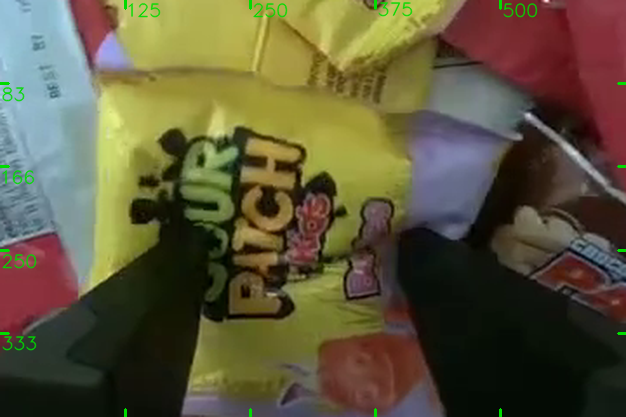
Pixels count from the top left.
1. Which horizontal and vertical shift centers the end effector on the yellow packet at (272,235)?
In the wrist camera view, aligning the jaws with the yellow packet at (272,235) takes a move of 6 mm to the left and 7 mm up.
